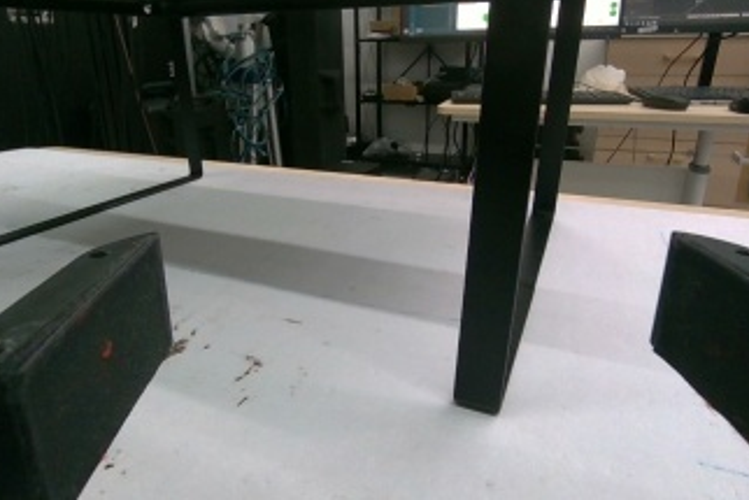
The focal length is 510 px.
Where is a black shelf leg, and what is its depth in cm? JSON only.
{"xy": [494, 319], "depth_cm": 15.0}
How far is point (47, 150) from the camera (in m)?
0.583
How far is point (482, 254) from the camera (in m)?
0.146
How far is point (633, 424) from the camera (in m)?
0.155
